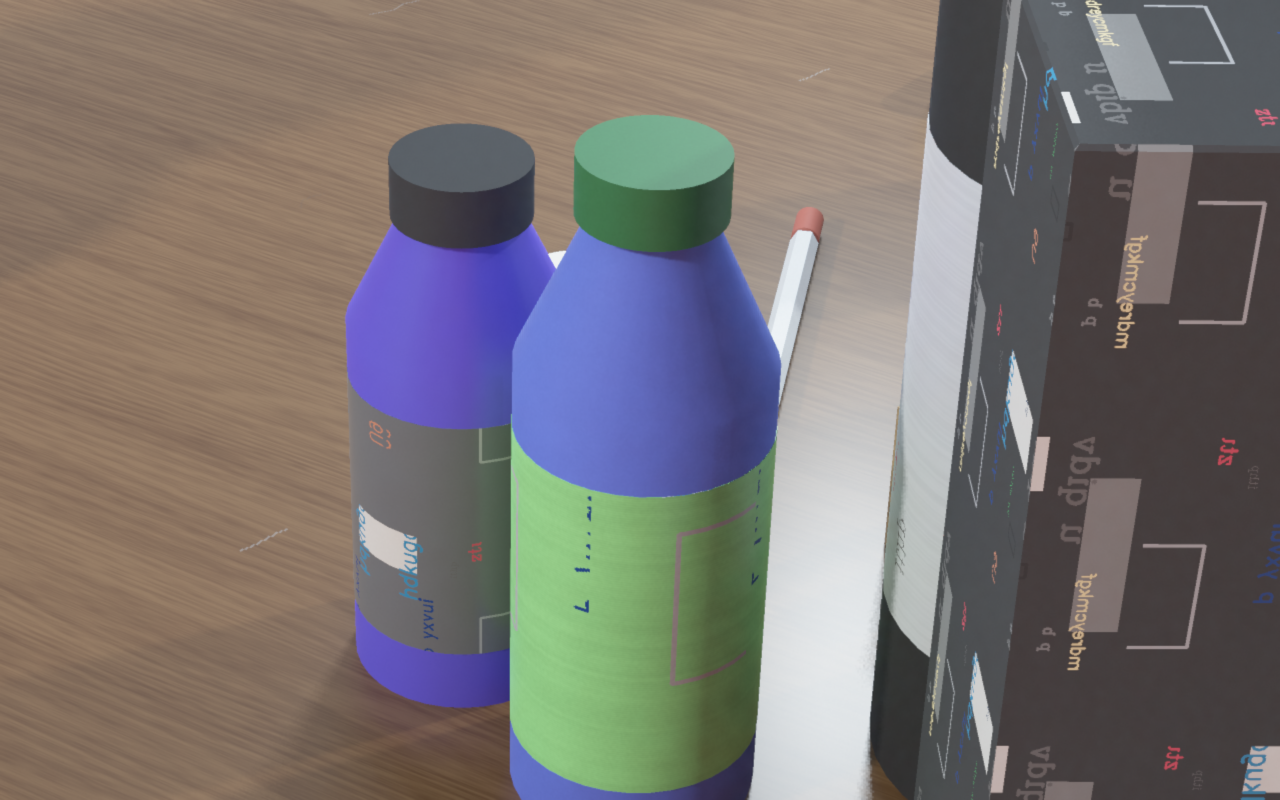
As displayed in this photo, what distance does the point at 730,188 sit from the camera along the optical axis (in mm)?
511

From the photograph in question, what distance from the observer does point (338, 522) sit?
665mm

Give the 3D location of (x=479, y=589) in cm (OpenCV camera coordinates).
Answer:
(-3.5, 4.1, 59.0)

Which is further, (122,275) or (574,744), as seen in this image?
(122,275)

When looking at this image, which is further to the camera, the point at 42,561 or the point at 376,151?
the point at 376,151

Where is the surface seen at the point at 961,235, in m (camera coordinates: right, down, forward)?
(0.060, -0.031, 0.513)

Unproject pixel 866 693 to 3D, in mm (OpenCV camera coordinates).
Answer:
(51, 66, 616)

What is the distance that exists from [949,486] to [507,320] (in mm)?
102

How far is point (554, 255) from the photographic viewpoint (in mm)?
739

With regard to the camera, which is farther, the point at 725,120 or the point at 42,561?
the point at 725,120

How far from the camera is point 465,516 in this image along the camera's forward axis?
0.579 meters

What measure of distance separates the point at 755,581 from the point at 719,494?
0.031 metres

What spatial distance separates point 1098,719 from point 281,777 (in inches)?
7.88

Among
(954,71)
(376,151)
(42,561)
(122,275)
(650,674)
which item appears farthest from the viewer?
(376,151)

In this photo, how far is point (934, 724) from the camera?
532 millimetres

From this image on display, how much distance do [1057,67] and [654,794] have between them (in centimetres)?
20.3

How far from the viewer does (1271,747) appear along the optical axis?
0.466m

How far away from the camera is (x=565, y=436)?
52.1cm

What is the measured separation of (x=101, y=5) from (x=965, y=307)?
470 millimetres

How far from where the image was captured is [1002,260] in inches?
18.15

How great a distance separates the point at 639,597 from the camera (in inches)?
21.09

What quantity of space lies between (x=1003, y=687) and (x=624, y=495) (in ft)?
0.315

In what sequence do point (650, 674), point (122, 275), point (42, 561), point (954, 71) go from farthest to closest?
point (122, 275) > point (42, 561) > point (650, 674) > point (954, 71)
